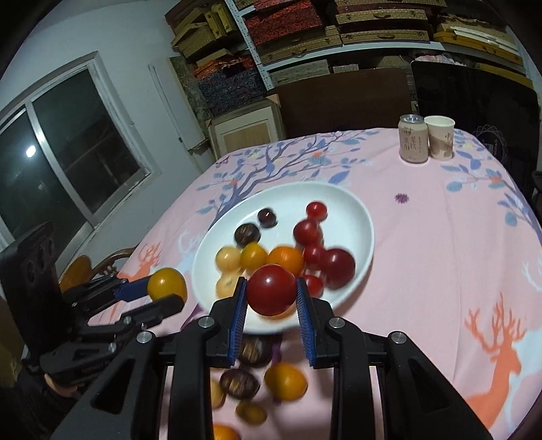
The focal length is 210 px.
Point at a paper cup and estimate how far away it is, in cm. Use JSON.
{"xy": [439, 152], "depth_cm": 30.5}
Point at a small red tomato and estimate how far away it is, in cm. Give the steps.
Position in the image: (317, 211)
Opposite edges: (306, 206), (327, 214)
Span in the image = sqrt((327 - 306)^2 + (214 - 206)^2) = 22 px
Physical span ≈ 3.3 cm
Distance from the camera = focal length * physical span / span in the image = 210 * 3.3 / 22 = 31.5 cm
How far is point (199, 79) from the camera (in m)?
1.317
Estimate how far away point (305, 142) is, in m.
0.563
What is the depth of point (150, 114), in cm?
112.8
